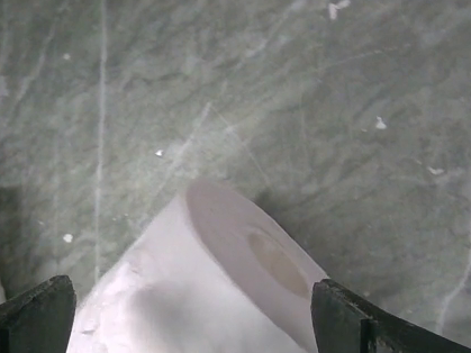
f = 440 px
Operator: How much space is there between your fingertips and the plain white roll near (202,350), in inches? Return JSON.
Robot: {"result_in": 1.1}
